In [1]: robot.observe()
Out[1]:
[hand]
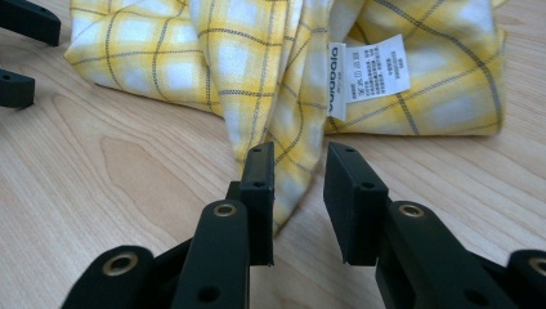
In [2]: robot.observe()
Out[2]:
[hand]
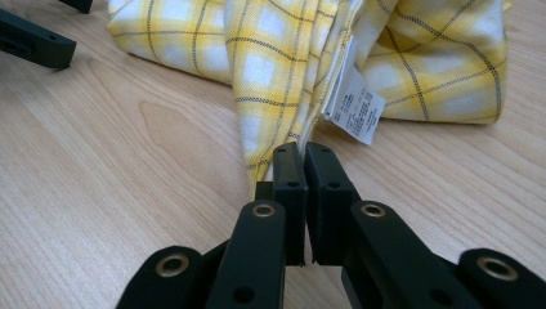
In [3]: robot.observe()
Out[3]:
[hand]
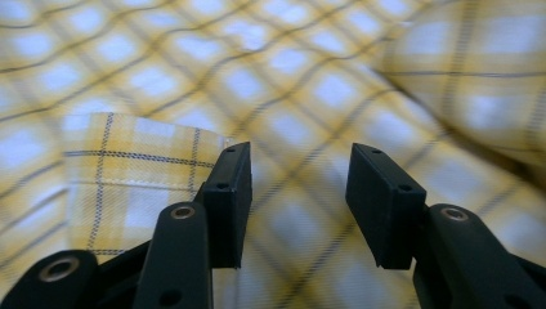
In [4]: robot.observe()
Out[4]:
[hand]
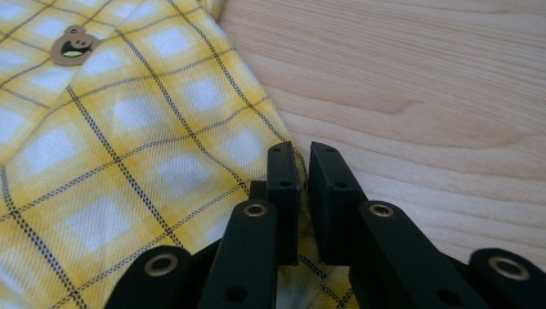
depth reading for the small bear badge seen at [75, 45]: 14.5 centimeters
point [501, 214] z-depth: 11.1 centimeters
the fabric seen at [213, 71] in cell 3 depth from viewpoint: 13.6 centimeters
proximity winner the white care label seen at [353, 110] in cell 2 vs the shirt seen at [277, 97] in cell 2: The shirt
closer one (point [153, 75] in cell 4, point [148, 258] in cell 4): Point [148, 258] in cell 4
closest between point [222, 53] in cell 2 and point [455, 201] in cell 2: Point [455, 201] in cell 2
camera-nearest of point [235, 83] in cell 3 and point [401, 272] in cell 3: Point [401, 272] in cell 3
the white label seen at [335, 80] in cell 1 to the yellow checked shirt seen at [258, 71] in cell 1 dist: 3.6 centimeters
